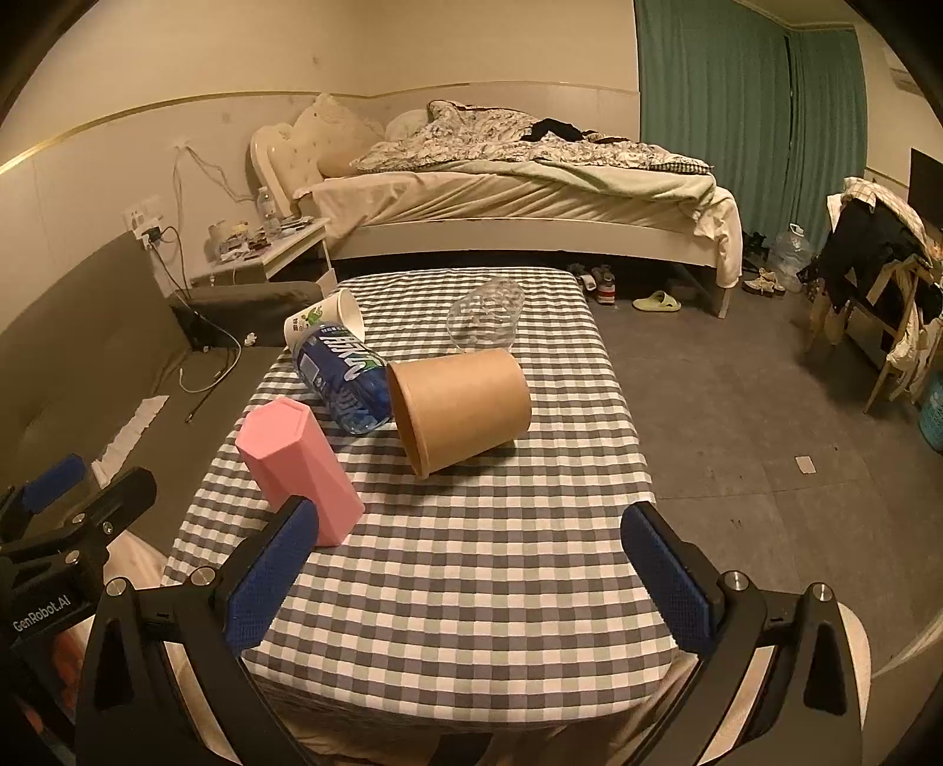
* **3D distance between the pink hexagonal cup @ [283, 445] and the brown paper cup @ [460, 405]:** 114 mm.
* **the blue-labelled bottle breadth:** 58 mm.
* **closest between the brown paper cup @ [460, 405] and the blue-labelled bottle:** The brown paper cup.
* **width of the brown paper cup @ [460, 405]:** 72 mm.
